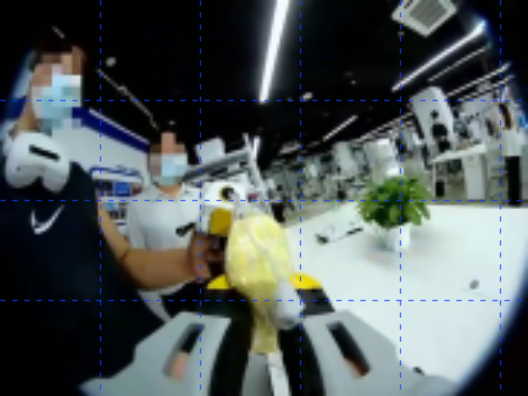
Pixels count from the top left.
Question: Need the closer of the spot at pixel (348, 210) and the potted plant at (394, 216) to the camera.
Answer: the potted plant at (394, 216)

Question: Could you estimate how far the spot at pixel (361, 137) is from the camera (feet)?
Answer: 17.4 ft

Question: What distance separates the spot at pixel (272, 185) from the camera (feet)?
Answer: 19.0 ft

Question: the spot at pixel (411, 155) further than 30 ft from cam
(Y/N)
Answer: N

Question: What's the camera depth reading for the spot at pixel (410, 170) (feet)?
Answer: 13.5 ft

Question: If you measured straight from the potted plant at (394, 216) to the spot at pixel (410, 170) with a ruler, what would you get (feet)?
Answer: 18.4 ft

